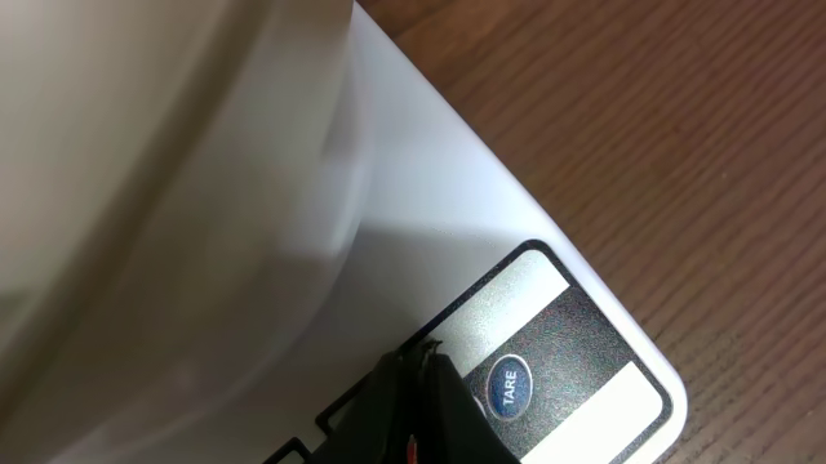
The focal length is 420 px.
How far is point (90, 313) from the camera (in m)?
0.097
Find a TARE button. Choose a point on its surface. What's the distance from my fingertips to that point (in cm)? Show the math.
Where the fingertips would meet: pixel (412, 380), depth ~ 9.5 cm
TARE button: pixel (509, 379), depth ~ 9.7 cm
Forward = object depth - fingertip depth = 9.7 - 9.5 = 0.2 cm
Right of the fingertips ~ 2.2 cm
Down from the fingertips ~ 0.1 cm
Total distance = sqrt(forward**2 + right**2 + down**2) = sqrt(0.2**2 + 2.2**2 + 0.1**2) = 2.2 cm
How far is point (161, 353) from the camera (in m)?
0.096
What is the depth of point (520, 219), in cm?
10.0
